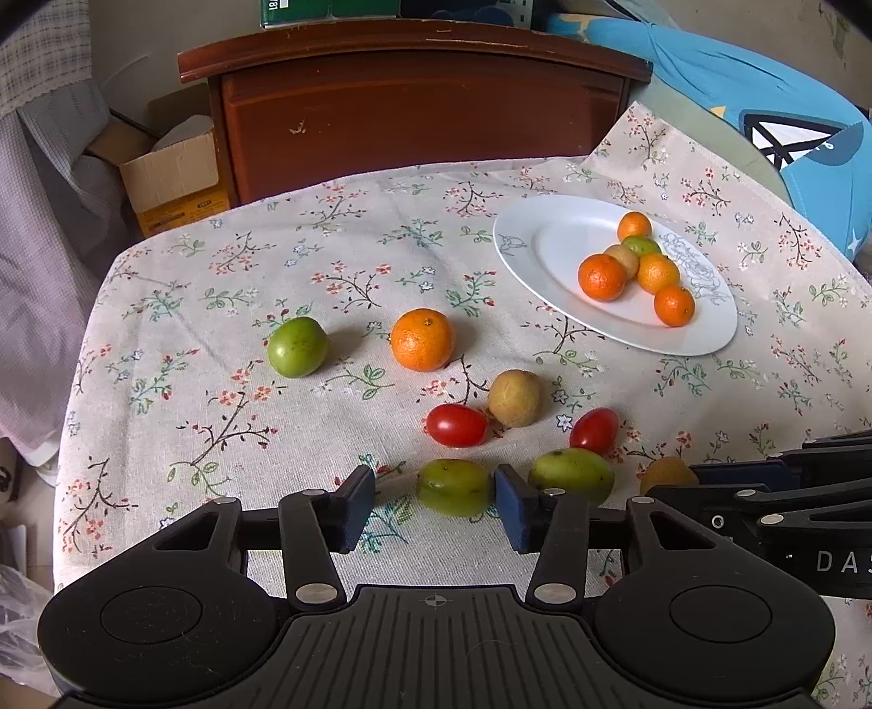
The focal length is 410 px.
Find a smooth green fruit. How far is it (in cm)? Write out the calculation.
Location: (454, 487)
Edges: (454, 459), (454, 517)
Size in pixels = 517 − 459 = 58 px
Actual size ≈ 2.3 cm
Depth = focal length × actual size / size in pixels = 410 × 2.3 / 58 = 16.3 cm
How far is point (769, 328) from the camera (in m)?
0.262
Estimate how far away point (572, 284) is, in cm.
26.4
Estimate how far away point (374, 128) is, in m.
0.323
